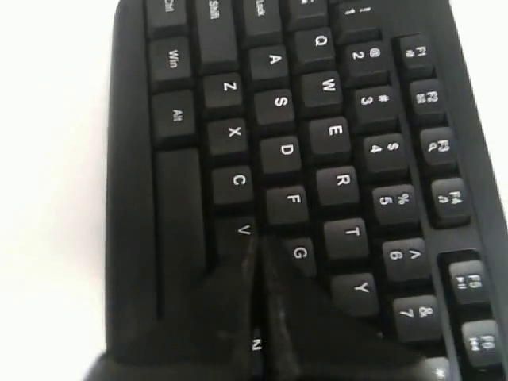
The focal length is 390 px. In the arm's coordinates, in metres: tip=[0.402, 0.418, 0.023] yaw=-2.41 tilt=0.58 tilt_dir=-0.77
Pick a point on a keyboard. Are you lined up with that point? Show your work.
Keyboard: pixel (314, 123)
Spot straight below the gripper: (259, 281)
Offset right in the picture ≈ 0.021 m
Offset up in the picture ≈ 0.059 m
Picture right, in the arm's axes = (cos(yaw), sin(yaw)) = (cos(-2.41), sin(-2.41)) = (-0.744, -0.668)
Picture up, in the arm's axes = (-sin(yaw), cos(yaw)) = (0.668, -0.744)
Move = offset right × picture right + offset up × picture up = 0.021 × (-0.744, -0.668) + 0.059 × (0.668, -0.744) = (0.024, -0.058) m
Goal = tip + move = (0.402, 0.418) + (0.024, -0.058) = (0.426, 0.360) m
Distance to move = √(0.024² + (-0.058)²) = 0.063 m
Lined up (within 0.02 m)? 0.063 ≥ 0.02, so no
